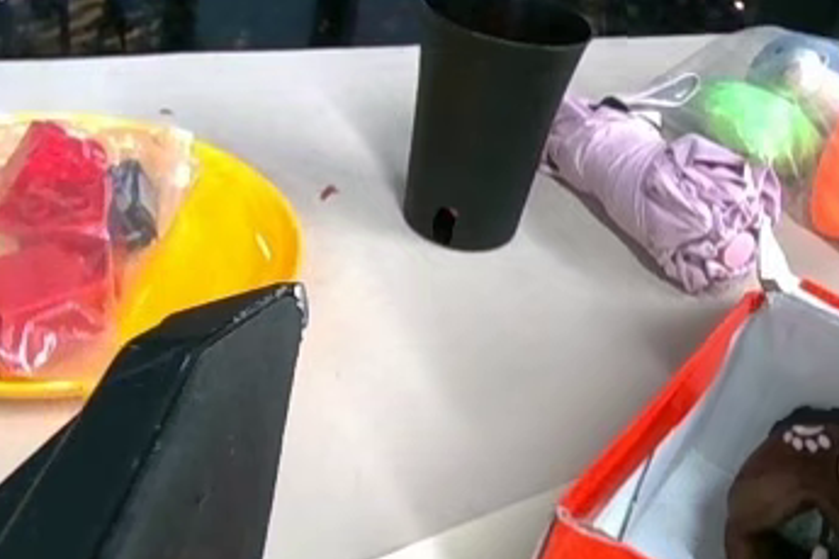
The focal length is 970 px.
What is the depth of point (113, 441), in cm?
6.8
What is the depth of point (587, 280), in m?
0.458
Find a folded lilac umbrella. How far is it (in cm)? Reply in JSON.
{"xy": [672, 188], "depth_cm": 45.4}
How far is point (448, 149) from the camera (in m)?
0.420
